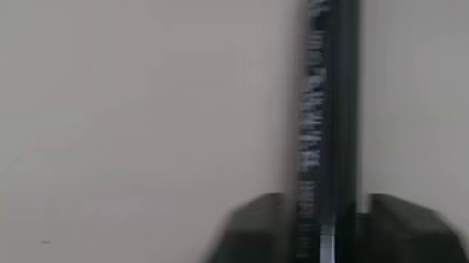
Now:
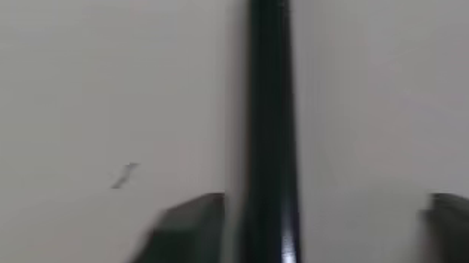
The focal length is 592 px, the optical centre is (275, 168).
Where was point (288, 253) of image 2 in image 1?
moved
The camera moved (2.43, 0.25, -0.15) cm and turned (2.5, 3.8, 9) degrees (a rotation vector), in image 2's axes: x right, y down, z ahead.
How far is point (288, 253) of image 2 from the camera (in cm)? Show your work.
Same point in image 1: it moved, so can't triangulate
Depth by eye ≈ 10.0 cm
